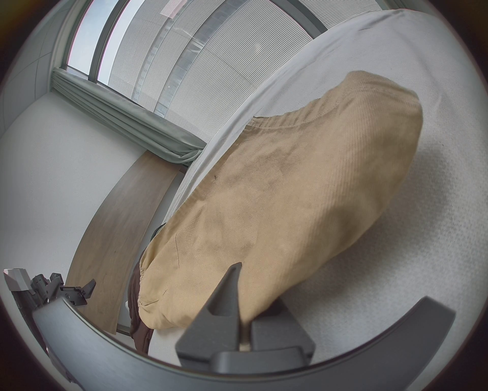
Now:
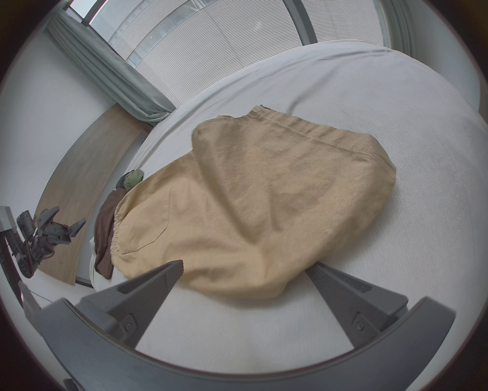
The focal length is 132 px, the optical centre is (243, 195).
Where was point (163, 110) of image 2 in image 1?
[194, 149]
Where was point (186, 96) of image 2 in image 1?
[214, 129]
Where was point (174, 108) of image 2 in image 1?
[205, 143]
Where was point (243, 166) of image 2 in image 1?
moved
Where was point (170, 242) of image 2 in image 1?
moved
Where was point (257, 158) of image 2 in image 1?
moved
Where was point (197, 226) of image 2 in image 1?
moved
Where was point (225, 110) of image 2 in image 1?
hidden
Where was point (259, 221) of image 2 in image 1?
moved
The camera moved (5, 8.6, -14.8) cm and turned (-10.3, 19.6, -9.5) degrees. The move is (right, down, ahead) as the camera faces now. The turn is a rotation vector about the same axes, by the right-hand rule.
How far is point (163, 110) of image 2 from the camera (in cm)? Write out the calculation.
In image 1: (194, 149)
Lens distortion: too large to triangulate
Depth ≈ 99.2 cm
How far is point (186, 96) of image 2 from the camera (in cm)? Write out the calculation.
In image 1: (214, 129)
Lens distortion: too large to triangulate
Depth ≈ 98.9 cm
